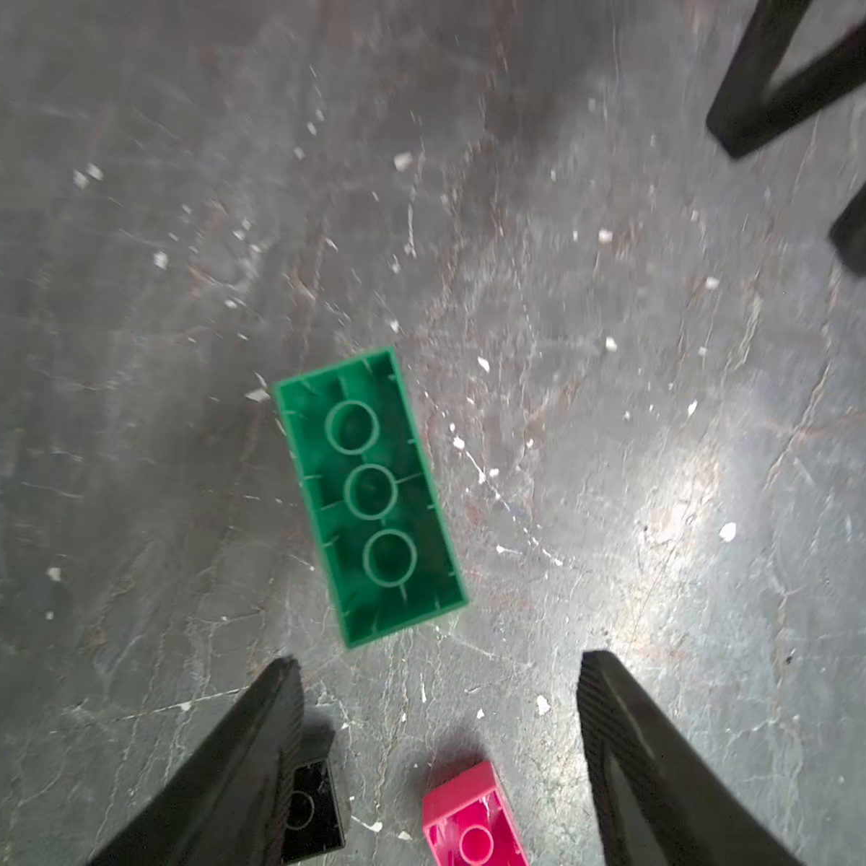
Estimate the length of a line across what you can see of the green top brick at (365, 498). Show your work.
Actual span ≈ 3.0 cm
Edges: (310, 515), (431, 479)
Span in pixels = sqrt((431 - 310)^2 + (515 - 479)^2) = 126 px
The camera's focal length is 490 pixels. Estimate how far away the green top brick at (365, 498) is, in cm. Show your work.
Distance = focal length * actual span / span in pixels = 490 * 3.0 / 126 = 11.7 cm
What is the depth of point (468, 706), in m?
0.210
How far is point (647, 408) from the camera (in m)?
0.228
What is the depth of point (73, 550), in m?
0.210
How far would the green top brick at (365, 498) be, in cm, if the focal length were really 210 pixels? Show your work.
Distance = focal length * actual span / span in pixels = 210 * 3.0 / 126 = 5.0 cm
